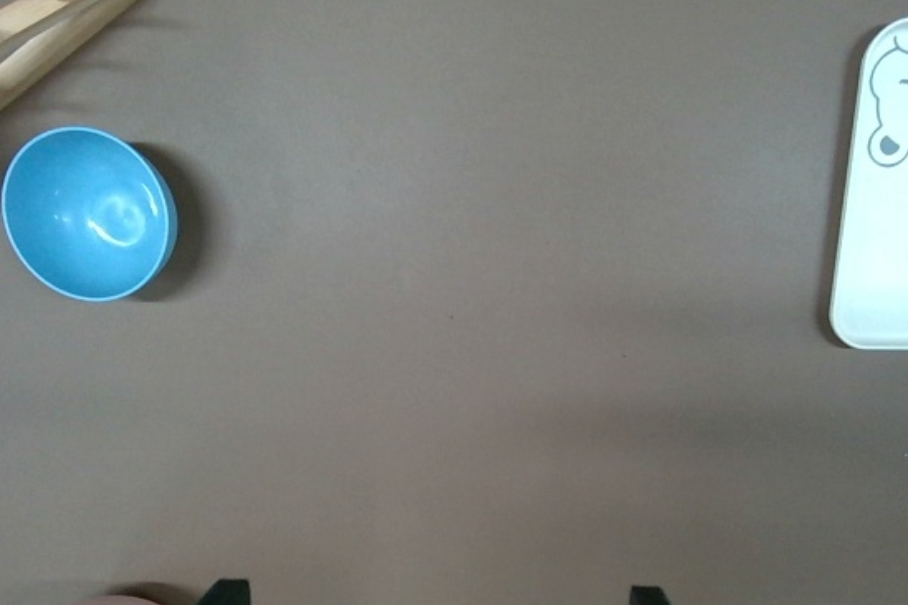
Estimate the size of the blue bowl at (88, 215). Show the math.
Physical size: about 13.3 cm
Edges: (29, 271), (143, 157)
Apparent size = sqrt((143 - 29)^2 + (271 - 157)^2) = 161 px
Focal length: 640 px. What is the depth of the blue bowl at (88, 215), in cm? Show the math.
Distance = focal length * physical size / apparent size = 640 * 13.3 / 161 = 52.9 cm
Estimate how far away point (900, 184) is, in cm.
53.7
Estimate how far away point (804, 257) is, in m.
0.55
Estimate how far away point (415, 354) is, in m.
0.58
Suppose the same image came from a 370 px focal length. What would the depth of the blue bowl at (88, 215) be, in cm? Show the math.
Distance = focal length * physical size / apparent size = 370 * 13.3 / 161 = 30.6 cm
